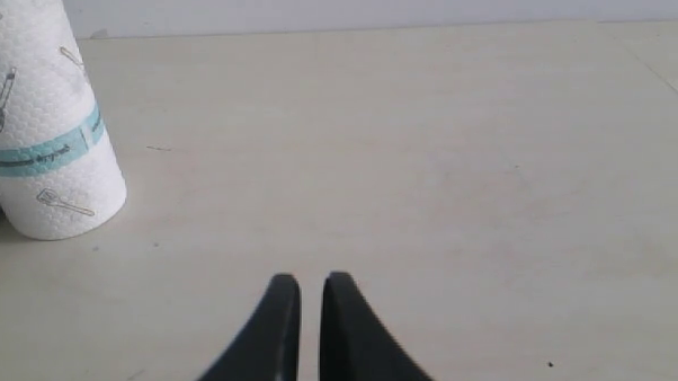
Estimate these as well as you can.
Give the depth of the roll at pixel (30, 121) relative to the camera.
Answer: 33.1 centimetres
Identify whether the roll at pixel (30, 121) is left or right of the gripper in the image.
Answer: left
